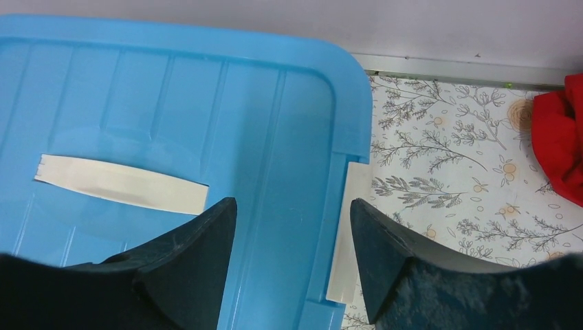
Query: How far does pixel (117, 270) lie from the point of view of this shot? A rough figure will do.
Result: 6 centimeters.
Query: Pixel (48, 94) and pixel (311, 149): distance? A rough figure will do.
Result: 21 centimeters.
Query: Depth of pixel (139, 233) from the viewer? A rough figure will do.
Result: 20 centimeters.
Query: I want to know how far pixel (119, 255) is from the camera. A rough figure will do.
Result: 8 centimeters.
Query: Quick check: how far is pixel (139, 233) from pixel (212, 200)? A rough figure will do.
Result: 5 centimeters.
